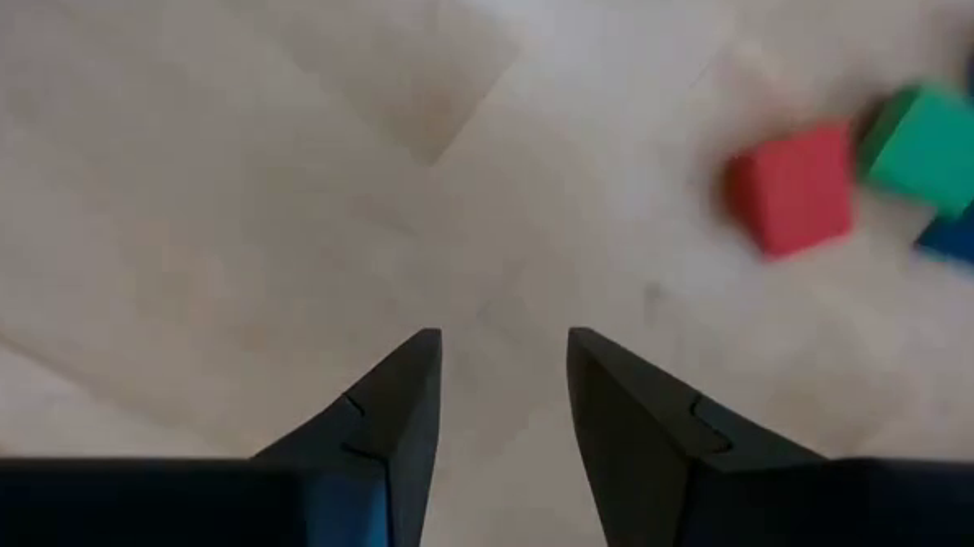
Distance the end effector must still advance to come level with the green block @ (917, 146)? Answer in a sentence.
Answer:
Only counting the approach direction, the green block @ (917, 146) is forward of the fingertip plane by 0.067 m.
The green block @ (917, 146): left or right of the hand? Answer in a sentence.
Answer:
The green block @ (917, 146) is positioned to the gripper's right.
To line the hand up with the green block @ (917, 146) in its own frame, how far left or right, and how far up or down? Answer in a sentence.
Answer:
To line the gripper up with the green block @ (917, 146) in its own frame, it should move 0.132 m to the right and 0.031 m up.
